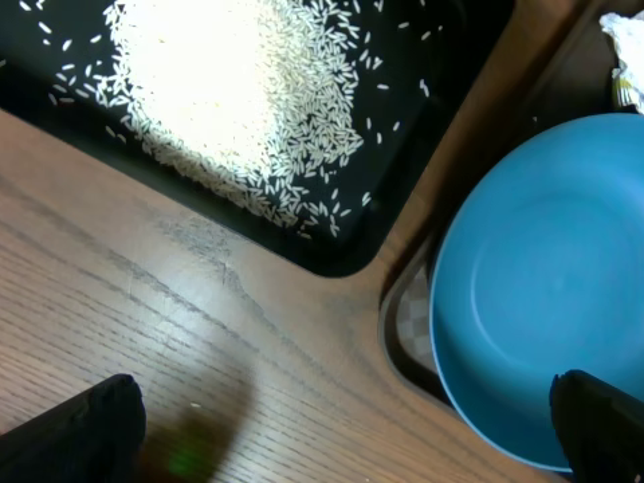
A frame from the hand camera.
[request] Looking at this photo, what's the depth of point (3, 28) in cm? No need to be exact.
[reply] ~23 cm.
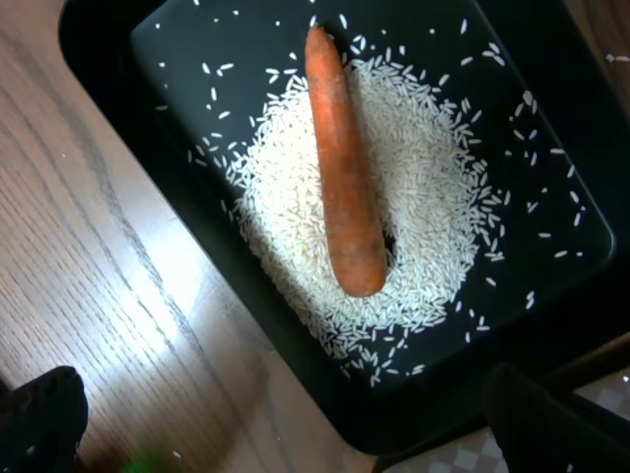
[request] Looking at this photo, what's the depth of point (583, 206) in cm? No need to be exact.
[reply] ~23 cm.
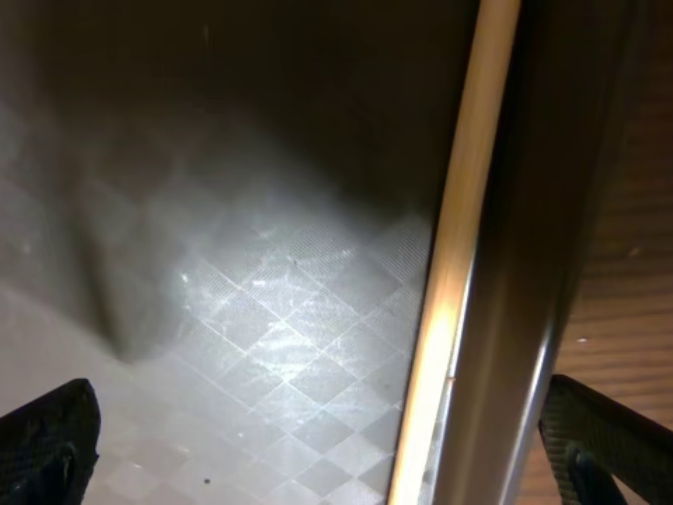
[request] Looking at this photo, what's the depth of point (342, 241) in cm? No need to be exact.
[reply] ~10 cm.
